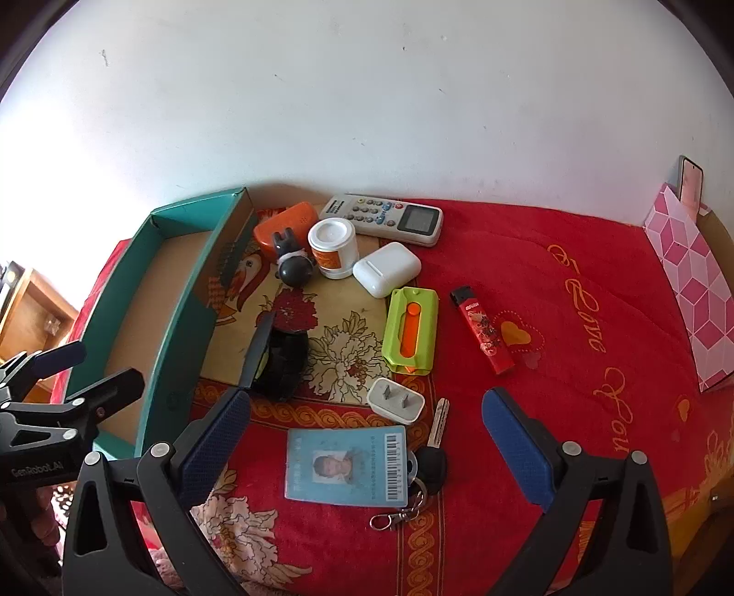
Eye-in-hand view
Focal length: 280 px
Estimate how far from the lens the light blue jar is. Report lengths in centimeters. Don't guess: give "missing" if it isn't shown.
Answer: missing
distance camera the spot at pixel (436, 405)
Report lengths in centimeters.
Answer: 19.9 cm.
How far do you reckon the white earbud case @ (387, 267) is from the spot at pixel (472, 209)? Report lengths in centimeters. Don't guess: give "missing" if it isn't shown.
Answer: 14.8 cm.
